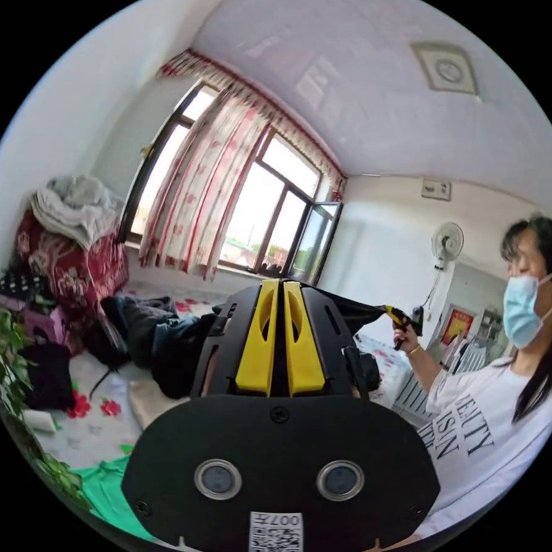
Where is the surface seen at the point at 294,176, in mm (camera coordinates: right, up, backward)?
(278, 1573, -2471)

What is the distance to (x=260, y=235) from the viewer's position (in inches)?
97.29

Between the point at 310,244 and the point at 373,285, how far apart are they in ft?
4.145

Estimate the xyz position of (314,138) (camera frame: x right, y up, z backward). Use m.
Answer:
(0.553, 2.081, -2.107)

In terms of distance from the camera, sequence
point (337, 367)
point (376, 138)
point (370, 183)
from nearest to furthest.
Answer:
point (337, 367) → point (376, 138) → point (370, 183)

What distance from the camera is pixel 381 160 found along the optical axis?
6.516ft

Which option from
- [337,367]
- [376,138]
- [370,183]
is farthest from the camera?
[370,183]

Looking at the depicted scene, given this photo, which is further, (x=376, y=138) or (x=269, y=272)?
(x=269, y=272)

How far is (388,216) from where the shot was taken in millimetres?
2202

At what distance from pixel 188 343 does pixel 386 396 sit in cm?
136.8

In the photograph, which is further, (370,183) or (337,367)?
(370,183)

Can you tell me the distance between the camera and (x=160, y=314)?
68.3 centimetres

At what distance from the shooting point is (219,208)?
1.787 m

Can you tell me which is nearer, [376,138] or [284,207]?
[376,138]

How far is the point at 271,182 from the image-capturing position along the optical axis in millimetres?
2263

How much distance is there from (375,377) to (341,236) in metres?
2.273

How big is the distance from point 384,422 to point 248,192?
238.9 centimetres

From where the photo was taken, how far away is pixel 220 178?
65.78 inches

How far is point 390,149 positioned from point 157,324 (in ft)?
10.001

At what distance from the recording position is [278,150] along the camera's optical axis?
2129mm

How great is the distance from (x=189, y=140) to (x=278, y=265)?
2.170m

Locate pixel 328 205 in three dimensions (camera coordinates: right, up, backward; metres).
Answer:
(0.843, 1.144, -2.581)

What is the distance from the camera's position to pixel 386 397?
0.908 meters
